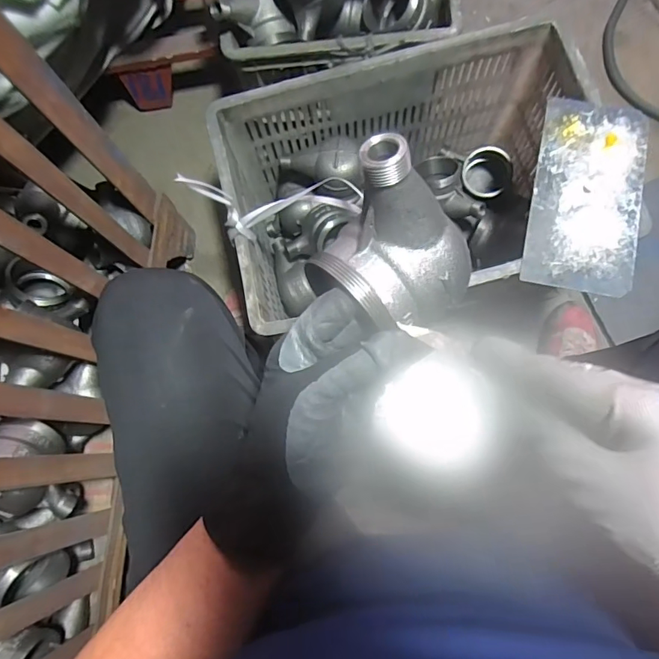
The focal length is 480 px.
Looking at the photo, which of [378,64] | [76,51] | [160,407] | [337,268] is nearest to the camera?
[337,268]

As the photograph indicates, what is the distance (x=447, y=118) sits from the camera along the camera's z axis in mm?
725

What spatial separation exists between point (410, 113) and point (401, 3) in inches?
5.27

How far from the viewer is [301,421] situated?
24.6 centimetres

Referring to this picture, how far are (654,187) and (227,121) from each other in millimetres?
720

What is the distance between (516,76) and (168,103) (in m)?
0.597

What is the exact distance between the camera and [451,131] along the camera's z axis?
763mm

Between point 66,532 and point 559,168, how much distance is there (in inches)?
27.34

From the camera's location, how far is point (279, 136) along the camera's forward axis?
67.2 centimetres

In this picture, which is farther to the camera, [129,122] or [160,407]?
[129,122]

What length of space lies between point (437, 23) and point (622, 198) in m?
0.325

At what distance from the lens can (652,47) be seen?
0.850 meters

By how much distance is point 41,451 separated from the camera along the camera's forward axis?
1.651ft

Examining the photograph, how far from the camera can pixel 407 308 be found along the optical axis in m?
0.268

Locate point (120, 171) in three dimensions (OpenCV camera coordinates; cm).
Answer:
(-25.6, -19.4, 58.4)

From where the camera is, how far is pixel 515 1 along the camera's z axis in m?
0.890

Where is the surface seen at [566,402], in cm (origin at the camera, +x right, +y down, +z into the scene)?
(11.1, 3.4, 22.4)

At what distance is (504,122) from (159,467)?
73.6 centimetres

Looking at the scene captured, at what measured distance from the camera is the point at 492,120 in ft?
2.483

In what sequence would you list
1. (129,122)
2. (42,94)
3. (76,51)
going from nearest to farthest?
(42,94), (76,51), (129,122)

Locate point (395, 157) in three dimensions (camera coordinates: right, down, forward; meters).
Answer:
(0.032, -0.084, 0.233)

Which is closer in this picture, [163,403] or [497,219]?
[163,403]
